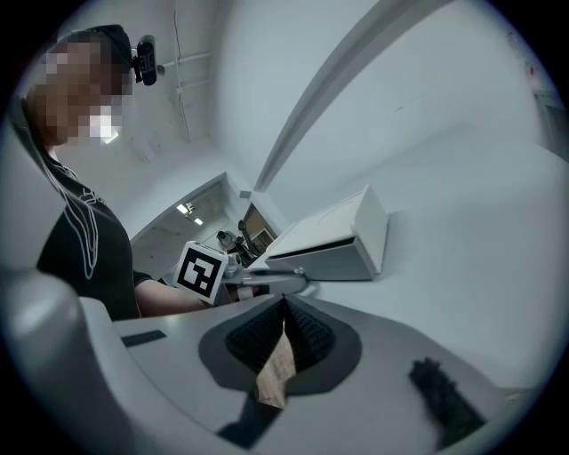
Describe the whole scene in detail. A fisheye view looks past a gripper with dark ribbed fingers holding a small tan piece of material. On the left stands a person in a black shirt and dark cap, with a device mounted on the head and the face pixelated. Behind the gripper are a black-and-white square marker, a white and grey box-like object, and a room with pale walls.
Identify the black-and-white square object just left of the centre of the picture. It is a square fiducial marker with a black-and-white pattern.
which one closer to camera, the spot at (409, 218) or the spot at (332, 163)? The spot at (409, 218).
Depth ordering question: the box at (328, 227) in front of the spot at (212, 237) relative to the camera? Yes.
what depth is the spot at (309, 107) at 0.87 metres.
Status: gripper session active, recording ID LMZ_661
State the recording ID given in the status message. LMZ_661
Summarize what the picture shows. A wide-angle gripper camera view shows dark gripper fingers holding a small tan piece, with a person in a black shirt standing to the left in a pale-walled room.
